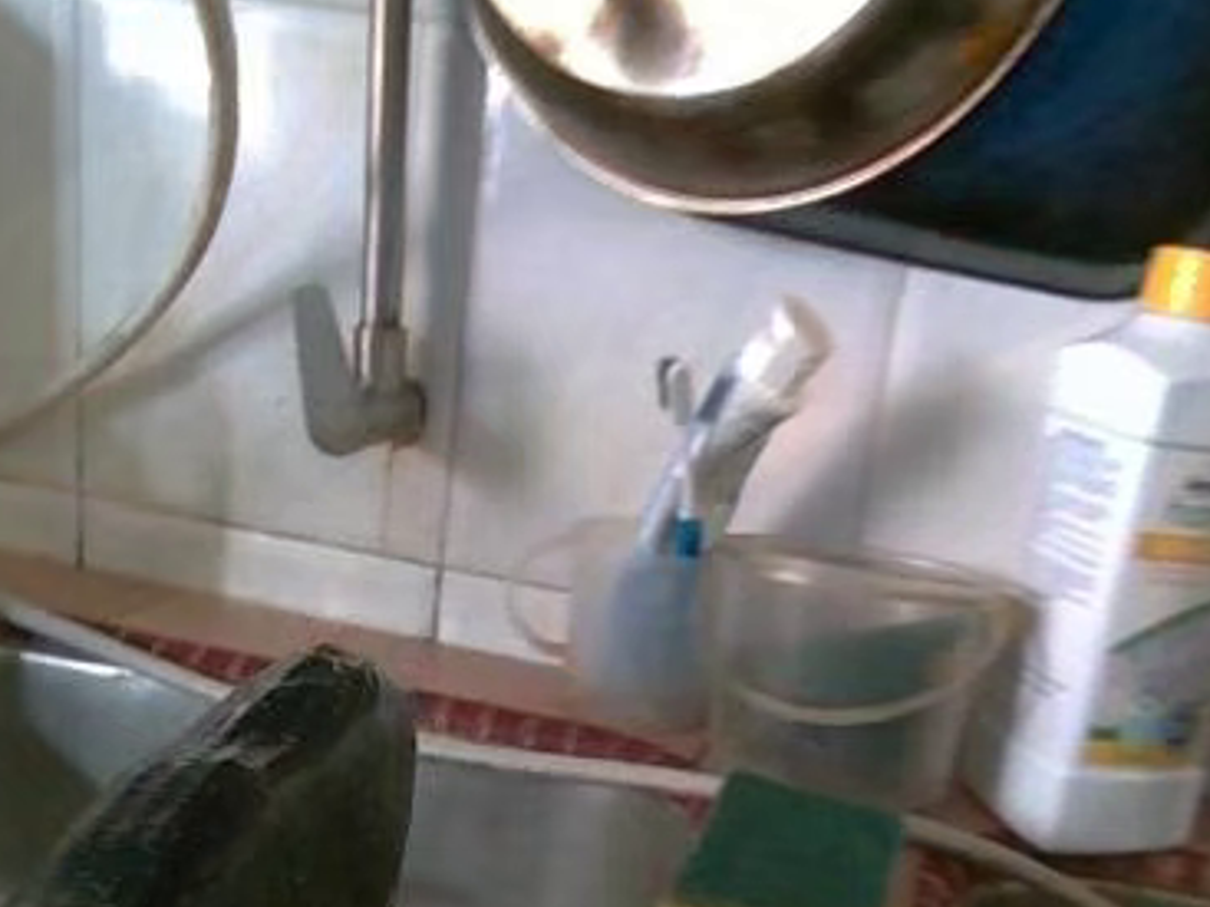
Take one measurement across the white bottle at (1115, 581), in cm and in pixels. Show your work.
Actual size ≈ 22.8 cm
Edge pixels: (1042, 849), (1207, 251)
Size in the image = √((1207 − 1042)² + (849 − 251)²) = 620 px
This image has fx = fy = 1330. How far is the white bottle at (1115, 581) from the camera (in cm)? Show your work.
Depth = focal length × actual size ÷ size in the image = 1330 × 22.8 ÷ 620 = 48.9 cm
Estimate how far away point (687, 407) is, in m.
0.502
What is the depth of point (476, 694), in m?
0.596
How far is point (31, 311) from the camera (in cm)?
63.6
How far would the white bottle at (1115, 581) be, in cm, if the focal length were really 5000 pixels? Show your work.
Depth = focal length × actual size ÷ size in the image = 5000 × 22.8 ÷ 620 = 183.9 cm
